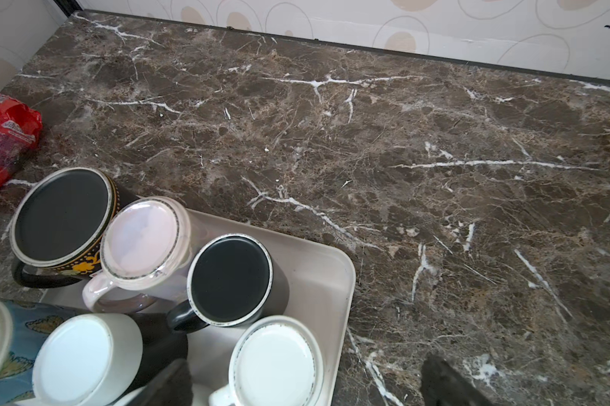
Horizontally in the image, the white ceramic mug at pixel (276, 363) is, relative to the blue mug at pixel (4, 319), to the right.
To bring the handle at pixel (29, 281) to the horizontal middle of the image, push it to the right.
